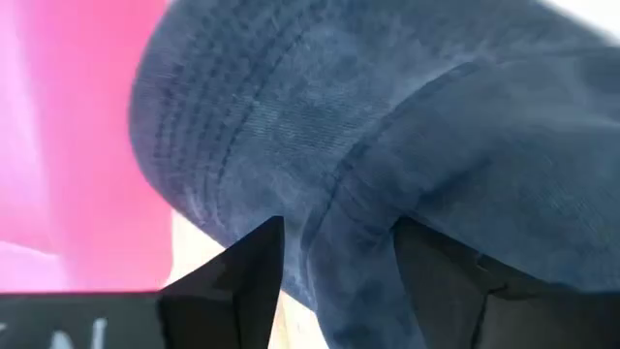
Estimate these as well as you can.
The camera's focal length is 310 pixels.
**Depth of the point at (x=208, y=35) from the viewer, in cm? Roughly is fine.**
about 10 centimeters

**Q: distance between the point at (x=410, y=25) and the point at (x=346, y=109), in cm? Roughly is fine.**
about 3 centimeters

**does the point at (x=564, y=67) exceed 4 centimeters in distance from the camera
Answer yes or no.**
yes

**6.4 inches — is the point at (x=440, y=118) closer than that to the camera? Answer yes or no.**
yes

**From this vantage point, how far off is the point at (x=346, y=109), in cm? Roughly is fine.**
about 10 centimeters

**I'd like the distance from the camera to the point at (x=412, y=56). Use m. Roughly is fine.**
about 0.10 meters

